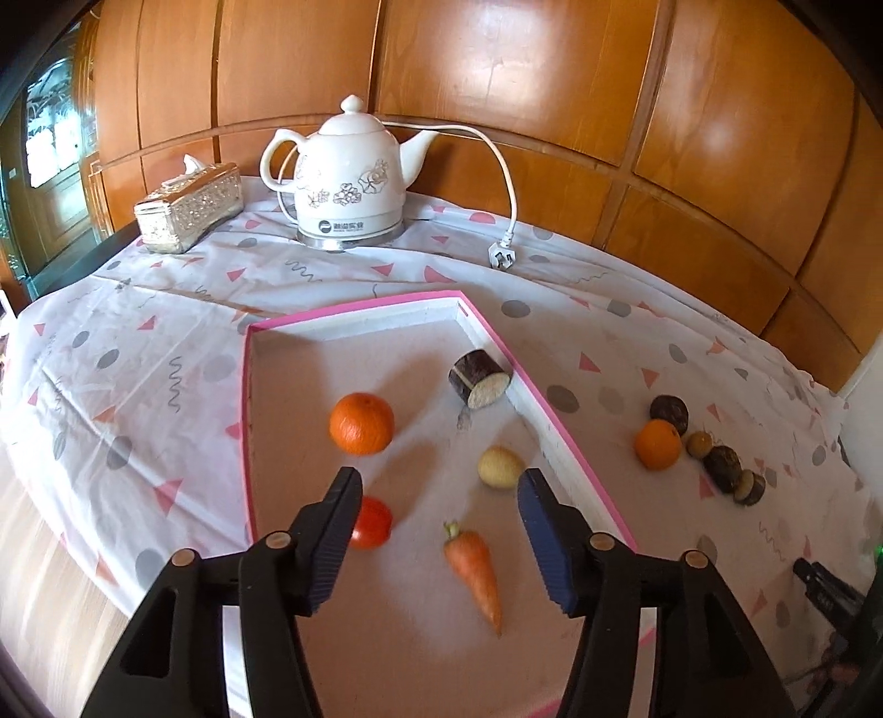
To crop the tomato near <372, 527> out of the photo while keeping the white kettle near <354, 170>, which edge should you trim from: bottom or top?
bottom
If a bug swapped left and right in a detector, which object would it wrongly call the left one, the white kettle near <354, 170> or the small yellow fruit near <501, 467>?
the small yellow fruit
Were the two exactly the same model, which would appear tinier in this gripper's view, the white kettle near <354, 170> or the tomato near <372, 527>?
the white kettle
